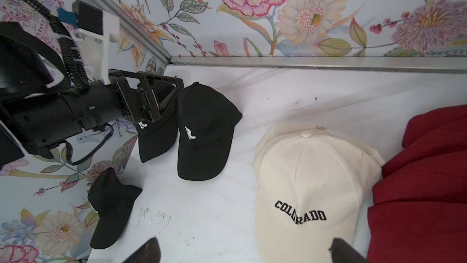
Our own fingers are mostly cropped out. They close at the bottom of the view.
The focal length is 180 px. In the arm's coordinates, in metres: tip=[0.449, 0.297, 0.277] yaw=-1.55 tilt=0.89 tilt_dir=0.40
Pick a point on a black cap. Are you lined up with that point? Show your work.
Black cap: pixel (209, 116)
Going straight down, the gripper lands at: (301, 229)
Gap right in the image ≈ -0.168 m
Gap up in the image ≈ 0.207 m
Image right, in the arm's axes = (cos(yaw), sin(yaw)) = (cos(-1.55), sin(-1.55)) = (0.021, -1.000)
Image up, in the arm's axes = (-sin(yaw), cos(yaw)) = (1.000, 0.021)
Move = gap right × image right + gap up × image up = -0.168 × (0.021, -1.000) + 0.207 × (1.000, 0.021) = (0.203, 0.172) m
New position = tip + move = (0.449, 0.297) + (0.203, 0.172) = (0.652, 0.469) m
Length of the move = √(0.203² + 0.172²) = 0.266 m
Lined up (within 0.02 m)? 0.266 ≥ 0.02, so no
